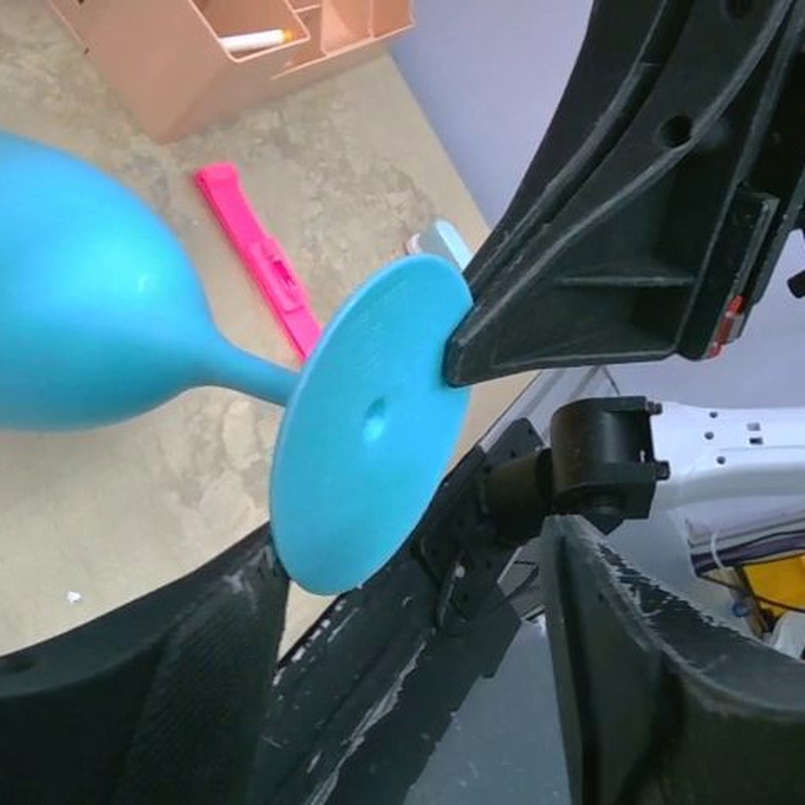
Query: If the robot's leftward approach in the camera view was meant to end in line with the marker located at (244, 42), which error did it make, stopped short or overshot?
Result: stopped short
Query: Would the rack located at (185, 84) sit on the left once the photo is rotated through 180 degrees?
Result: no
